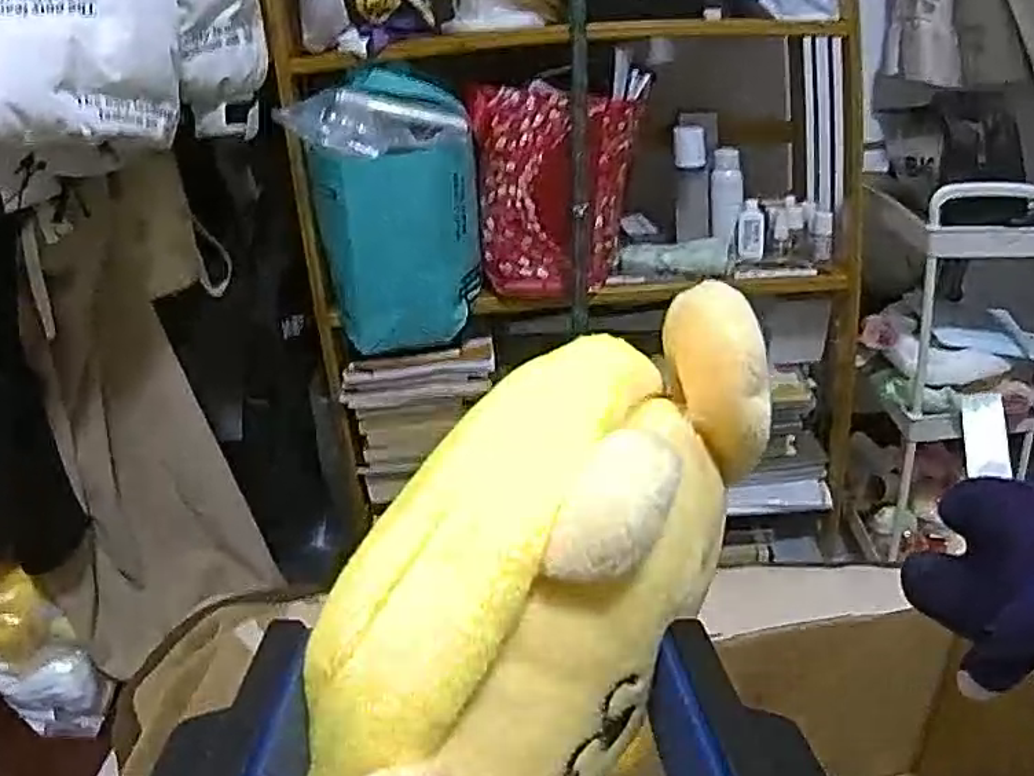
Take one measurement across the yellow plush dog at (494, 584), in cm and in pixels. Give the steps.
Real span: about 4.3 cm
Edge pixels: (389, 508), (647, 696)
Span in the image = sqrt((647 - 389)^2 + (696 - 508)^2) = 319 px
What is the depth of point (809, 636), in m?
0.309
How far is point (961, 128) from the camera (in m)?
0.796
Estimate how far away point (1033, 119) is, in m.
1.036
